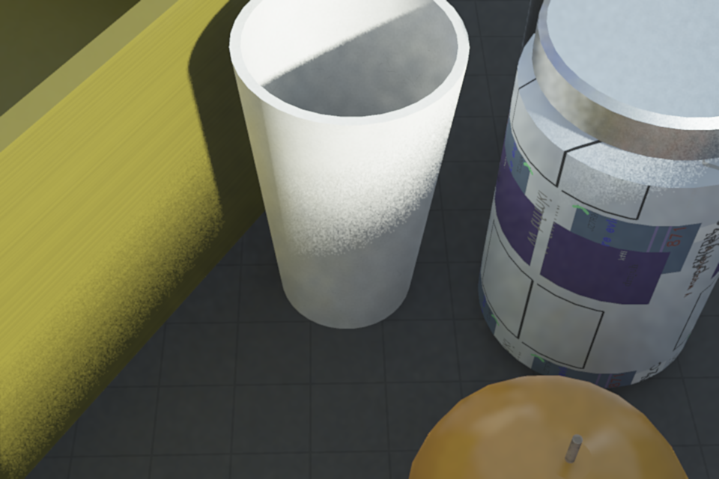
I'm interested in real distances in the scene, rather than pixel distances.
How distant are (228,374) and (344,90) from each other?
0.338 feet

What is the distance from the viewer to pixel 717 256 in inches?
11.62

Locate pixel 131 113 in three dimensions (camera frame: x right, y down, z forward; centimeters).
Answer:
(-6.4, -3.5, 28.6)

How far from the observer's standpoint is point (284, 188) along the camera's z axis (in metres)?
0.301

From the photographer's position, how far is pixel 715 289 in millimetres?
373

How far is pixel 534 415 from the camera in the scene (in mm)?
260

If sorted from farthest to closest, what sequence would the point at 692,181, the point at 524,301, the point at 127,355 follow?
1. the point at 127,355
2. the point at 524,301
3. the point at 692,181

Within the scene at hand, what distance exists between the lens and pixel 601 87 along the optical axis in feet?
0.835

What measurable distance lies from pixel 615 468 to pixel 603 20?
0.116 m

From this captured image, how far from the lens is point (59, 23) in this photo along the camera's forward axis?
1.489 ft

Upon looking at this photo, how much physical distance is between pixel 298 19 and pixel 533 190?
90 mm

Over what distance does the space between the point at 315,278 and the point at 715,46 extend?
14.2 centimetres

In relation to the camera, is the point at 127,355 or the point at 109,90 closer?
the point at 109,90

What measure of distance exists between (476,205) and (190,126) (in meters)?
0.128

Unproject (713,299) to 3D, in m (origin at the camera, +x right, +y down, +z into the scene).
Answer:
(0.128, 0.022, 0.370)

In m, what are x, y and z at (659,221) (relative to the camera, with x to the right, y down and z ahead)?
(0.080, -0.005, 0.272)

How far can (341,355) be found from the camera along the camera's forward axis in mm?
352

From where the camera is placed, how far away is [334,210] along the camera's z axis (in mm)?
299

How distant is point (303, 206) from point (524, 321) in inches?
3.26

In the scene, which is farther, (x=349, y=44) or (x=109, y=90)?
(x=349, y=44)

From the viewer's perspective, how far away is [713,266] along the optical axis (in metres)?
0.300

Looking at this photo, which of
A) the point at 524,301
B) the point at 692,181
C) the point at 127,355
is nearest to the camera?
the point at 692,181

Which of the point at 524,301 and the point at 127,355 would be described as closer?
the point at 524,301
